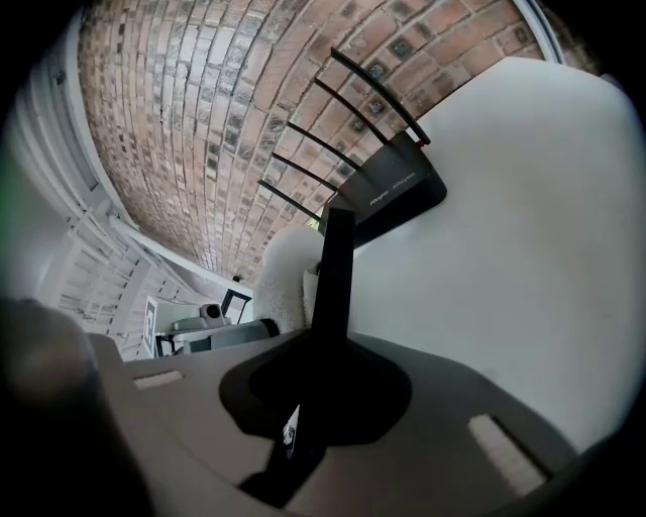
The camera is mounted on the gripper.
extra camera distance the surface at [191, 161] compared to the surface at [320, 123] ... 12.5 cm
viewer distance to the router seen at [396, 193] ... 16.7 cm
measured distance the surface at [191, 161] to the router seen at [396, 193] ... 75.2 cm
the surface at [257, 263] to the surface at [404, 273] depth separation ... 99.5 cm
the surface at [294, 207] z distance from camera ... 60.0 cm
the surface at [378, 133] camera depth ... 24.2 cm
sensor-to-surface at [419, 154] distance ... 15.4 cm
the surface at [404, 273] to the surface at [320, 123] dist ... 40.8 cm
